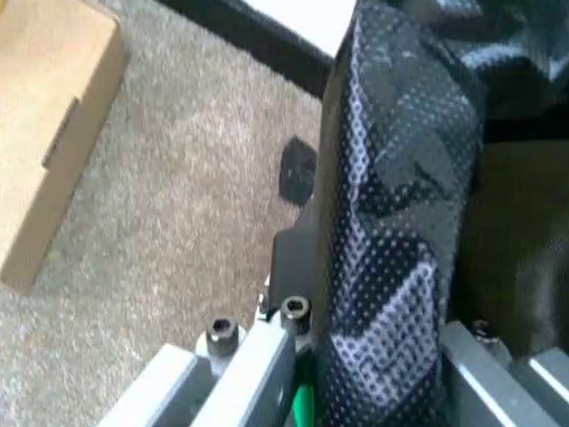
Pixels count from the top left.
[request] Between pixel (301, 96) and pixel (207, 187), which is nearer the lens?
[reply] pixel (207, 187)
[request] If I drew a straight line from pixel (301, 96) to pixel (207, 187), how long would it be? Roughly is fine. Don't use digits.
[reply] fourteen centimetres
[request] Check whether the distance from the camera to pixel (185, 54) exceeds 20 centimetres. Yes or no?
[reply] yes
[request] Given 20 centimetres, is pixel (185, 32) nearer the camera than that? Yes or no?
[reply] no
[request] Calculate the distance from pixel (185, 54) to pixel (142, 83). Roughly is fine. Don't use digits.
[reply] five centimetres
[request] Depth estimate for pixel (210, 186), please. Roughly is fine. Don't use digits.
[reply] thirty-seven centimetres
